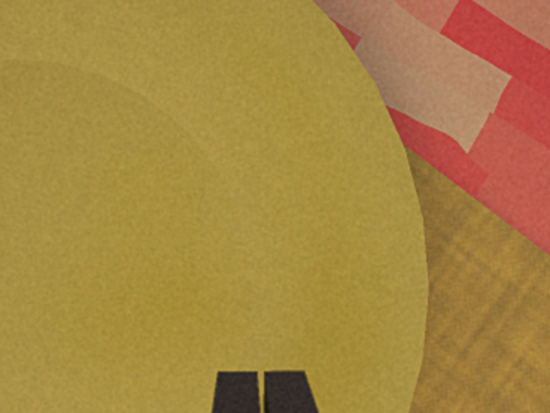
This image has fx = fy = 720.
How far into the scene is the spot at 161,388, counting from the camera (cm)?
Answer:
I'd estimate 22 centimeters.
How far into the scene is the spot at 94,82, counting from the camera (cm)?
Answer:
I'd estimate 21 centimeters.
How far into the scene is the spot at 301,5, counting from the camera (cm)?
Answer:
I'd estimate 21 centimeters.
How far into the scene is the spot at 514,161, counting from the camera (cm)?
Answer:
I'd estimate 24 centimeters.
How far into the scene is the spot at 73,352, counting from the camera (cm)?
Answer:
I'd estimate 21 centimeters.
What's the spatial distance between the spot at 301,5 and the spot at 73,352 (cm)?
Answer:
About 12 centimeters apart.
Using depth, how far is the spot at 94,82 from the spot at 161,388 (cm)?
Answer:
Best guess: 9 centimeters.
